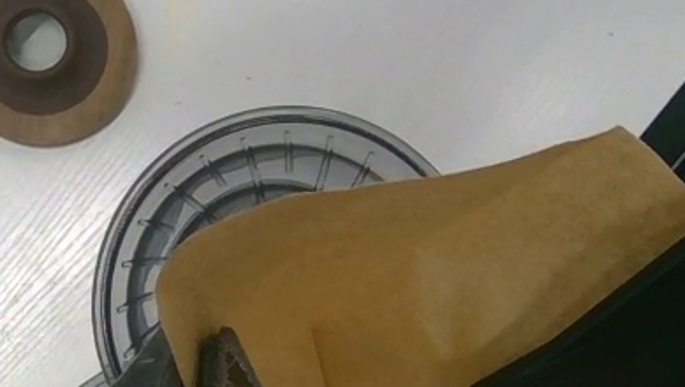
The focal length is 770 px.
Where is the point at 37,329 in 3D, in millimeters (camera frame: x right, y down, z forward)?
(-160, 71, 380)

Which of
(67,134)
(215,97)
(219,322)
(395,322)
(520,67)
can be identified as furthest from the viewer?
(520,67)

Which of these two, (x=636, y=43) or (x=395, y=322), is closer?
(x=395, y=322)

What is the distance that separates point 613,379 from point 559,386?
1.1 cm

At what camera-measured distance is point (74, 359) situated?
38.3cm

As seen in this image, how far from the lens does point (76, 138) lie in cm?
38.7

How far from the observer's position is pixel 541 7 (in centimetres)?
46.1

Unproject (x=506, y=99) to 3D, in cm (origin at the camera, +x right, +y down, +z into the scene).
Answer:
(8.9, -5.2, 45.1)

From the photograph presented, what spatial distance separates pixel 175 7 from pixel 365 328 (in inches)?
11.84

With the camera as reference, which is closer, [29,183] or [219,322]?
[219,322]

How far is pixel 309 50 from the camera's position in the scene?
16.85 inches

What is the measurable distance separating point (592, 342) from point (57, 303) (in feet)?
1.011

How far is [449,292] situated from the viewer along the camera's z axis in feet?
0.523

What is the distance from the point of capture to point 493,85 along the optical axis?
17.73 inches

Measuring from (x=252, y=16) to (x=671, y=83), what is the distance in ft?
0.802

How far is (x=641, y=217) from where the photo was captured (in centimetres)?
15.5

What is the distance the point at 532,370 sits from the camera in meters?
0.153

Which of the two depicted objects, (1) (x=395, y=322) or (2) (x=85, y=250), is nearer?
(1) (x=395, y=322)

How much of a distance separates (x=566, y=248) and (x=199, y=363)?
78mm

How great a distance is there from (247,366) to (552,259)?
7.1 centimetres

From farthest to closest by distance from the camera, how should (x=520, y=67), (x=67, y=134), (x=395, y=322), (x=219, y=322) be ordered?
(x=520, y=67)
(x=67, y=134)
(x=395, y=322)
(x=219, y=322)

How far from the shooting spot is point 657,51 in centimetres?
47.5

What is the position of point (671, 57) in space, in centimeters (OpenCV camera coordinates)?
(18.6, -7.7, 47.7)
